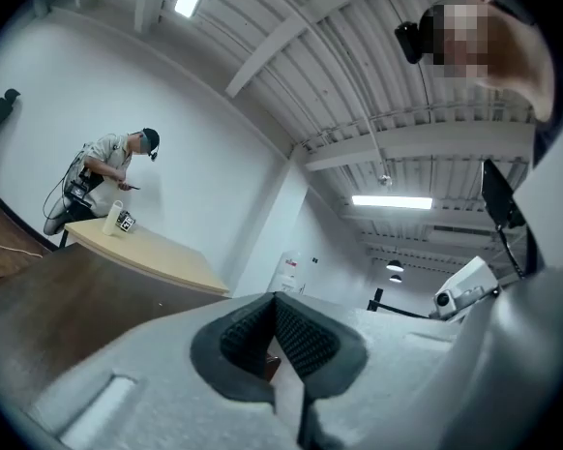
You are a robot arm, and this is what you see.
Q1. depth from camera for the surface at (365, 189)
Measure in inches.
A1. Approximately 107.3 inches

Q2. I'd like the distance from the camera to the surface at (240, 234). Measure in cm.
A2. Approximately 192.0 centimeters

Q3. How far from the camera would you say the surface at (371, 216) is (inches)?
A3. Approximately 119.0 inches

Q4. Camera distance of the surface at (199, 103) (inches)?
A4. Approximately 50.7 inches

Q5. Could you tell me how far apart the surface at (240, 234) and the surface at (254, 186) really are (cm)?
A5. Approximately 70.3 centimeters

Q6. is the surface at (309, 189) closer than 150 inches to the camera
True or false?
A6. True

